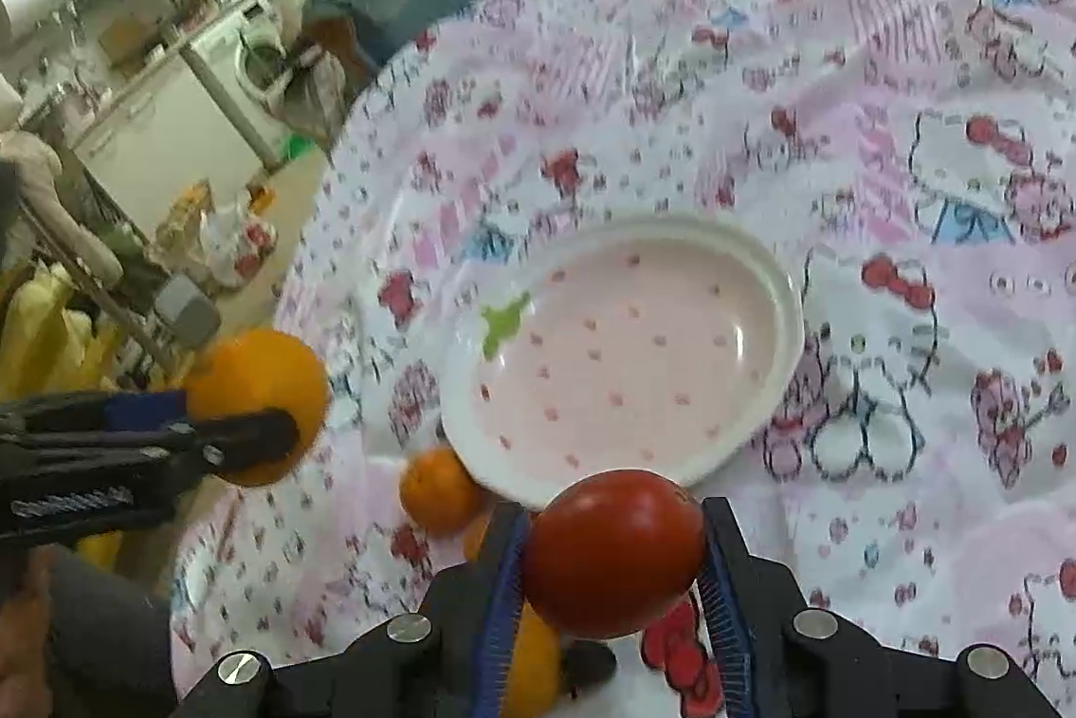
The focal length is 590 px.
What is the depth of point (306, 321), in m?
0.472
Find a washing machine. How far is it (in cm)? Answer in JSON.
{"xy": [237, 57], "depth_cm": 200.2}
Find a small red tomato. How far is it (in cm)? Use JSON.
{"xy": [616, 549], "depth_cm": 9.6}
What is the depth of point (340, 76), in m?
0.752
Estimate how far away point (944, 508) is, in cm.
21.3
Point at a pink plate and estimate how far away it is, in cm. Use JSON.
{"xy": [647, 343], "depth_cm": 33.1}
